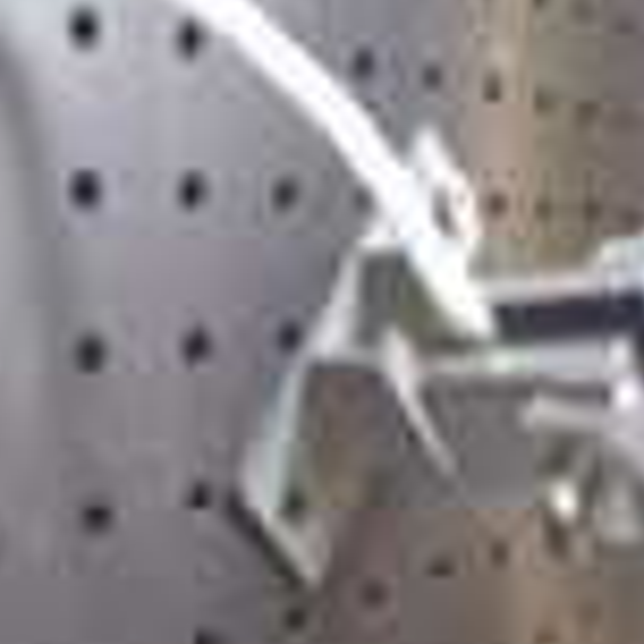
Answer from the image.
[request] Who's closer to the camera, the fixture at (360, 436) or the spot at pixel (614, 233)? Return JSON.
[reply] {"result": "fixture at (360, 436)"}
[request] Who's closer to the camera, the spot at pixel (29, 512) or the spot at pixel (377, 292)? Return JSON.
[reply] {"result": "spot at pixel (29, 512)"}
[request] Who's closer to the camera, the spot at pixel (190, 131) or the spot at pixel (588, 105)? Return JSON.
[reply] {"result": "spot at pixel (190, 131)"}
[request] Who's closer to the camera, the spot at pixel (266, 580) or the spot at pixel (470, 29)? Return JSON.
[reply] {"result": "spot at pixel (266, 580)"}
